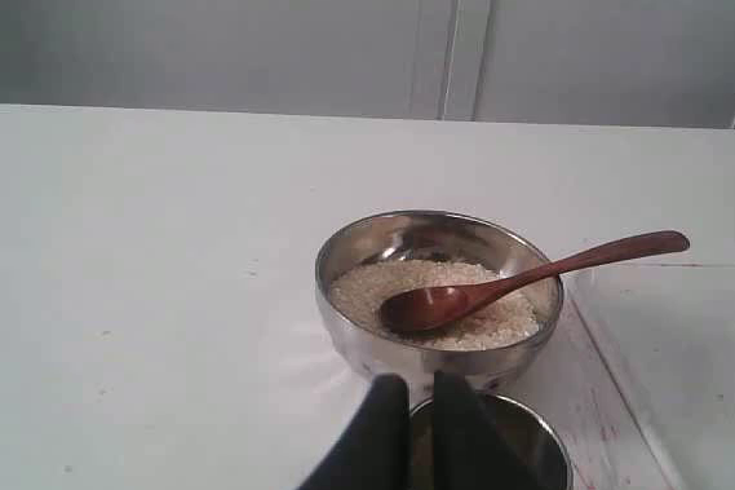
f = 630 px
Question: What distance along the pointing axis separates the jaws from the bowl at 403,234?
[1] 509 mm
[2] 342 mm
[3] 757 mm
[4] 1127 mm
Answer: 2

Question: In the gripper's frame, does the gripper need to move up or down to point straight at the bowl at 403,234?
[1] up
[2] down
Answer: 2

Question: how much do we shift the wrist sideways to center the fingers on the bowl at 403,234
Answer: Left by 7 mm.

